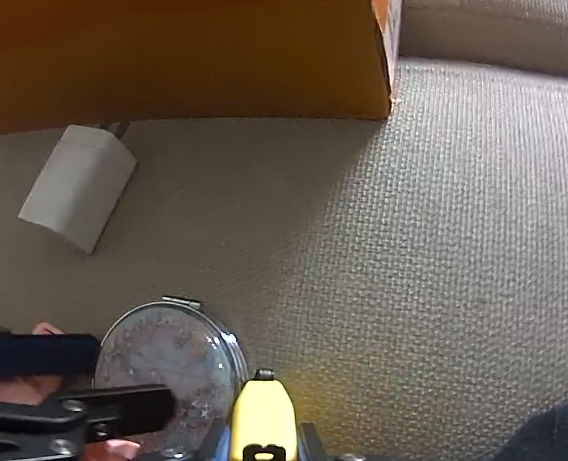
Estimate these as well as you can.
How far back from the lens is the small yellow tape measure at 262,433? No need to be exact. -> 11cm.
I'd like the distance from the camera to the point at 245,139. No need to be exact. -> 25cm.
Find the difference in distance from the camera, the point at 172,249 versus the open orange cardboard box at 169,34. No need to be exact. -> 4cm.
